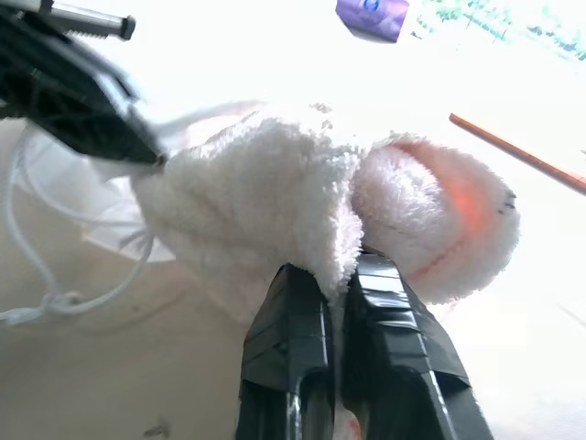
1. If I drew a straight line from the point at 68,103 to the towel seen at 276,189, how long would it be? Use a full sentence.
The actual distance between the point at 68,103 and the towel seen at 276,189 is close to 8.2 cm.
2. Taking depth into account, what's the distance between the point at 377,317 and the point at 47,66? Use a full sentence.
As the crow flies, the point at 377,317 to the point at 47,66 is 12.1 cm.
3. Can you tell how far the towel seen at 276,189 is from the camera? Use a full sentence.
The depth of the towel seen at 276,189 is 8.0 cm.
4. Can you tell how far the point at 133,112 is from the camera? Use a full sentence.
The point at 133,112 lies at roughly 11.9 cm from the camera.
